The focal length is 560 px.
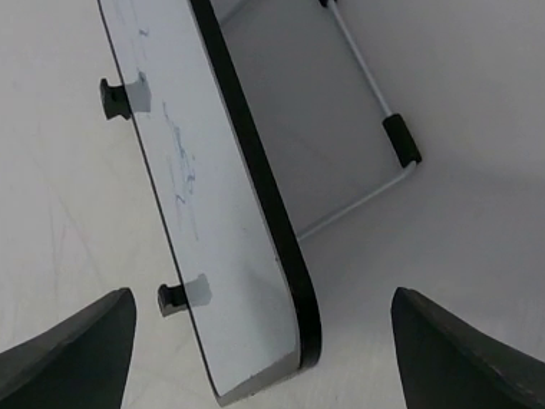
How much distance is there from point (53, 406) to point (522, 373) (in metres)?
0.08

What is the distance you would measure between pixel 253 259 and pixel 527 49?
0.572 ft

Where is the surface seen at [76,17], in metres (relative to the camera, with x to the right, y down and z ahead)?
(-0.161, -0.153, 0.467)

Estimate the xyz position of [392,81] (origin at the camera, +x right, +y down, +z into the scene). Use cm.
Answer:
(6.2, -6.3, 29.2)

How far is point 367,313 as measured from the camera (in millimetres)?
291

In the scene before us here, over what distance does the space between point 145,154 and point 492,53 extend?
0.22 metres

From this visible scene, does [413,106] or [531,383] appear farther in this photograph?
[413,106]

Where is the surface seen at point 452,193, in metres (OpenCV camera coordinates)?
(0.086, -0.005, 0.270)

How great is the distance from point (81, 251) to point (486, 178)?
31.3 centimetres

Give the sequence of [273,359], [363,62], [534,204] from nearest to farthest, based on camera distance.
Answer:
[273,359]
[534,204]
[363,62]

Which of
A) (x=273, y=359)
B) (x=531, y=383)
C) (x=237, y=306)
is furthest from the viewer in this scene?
(x=237, y=306)

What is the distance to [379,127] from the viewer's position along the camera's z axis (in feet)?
0.97

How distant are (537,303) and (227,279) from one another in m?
0.14

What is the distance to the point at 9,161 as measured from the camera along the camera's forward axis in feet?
1.69

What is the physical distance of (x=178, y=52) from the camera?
0.19 m

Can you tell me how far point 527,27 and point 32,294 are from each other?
1.387 feet

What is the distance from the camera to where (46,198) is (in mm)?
475

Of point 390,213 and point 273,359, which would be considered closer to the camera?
point 273,359

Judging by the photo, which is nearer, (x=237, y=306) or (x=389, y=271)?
(x=237, y=306)

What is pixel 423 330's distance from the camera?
12.0 centimetres

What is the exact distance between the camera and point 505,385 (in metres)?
0.08

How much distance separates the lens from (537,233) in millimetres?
246

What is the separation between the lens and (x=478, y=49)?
0.877 ft
